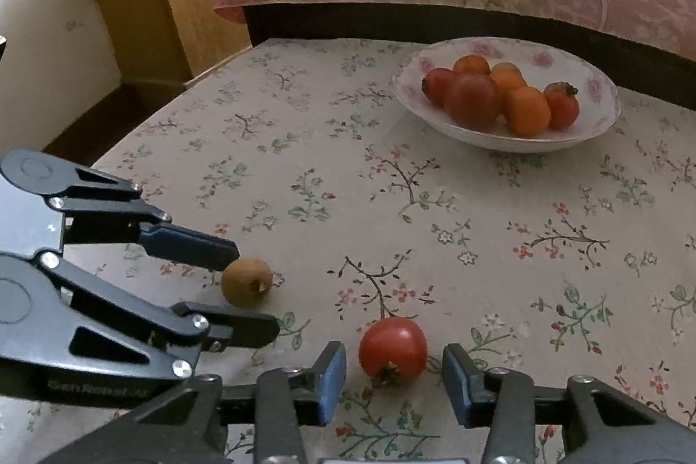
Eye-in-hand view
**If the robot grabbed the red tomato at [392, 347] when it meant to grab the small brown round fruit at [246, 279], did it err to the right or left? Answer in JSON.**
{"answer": "right"}

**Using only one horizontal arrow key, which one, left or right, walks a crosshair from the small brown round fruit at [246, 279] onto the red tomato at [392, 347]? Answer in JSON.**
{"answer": "right"}

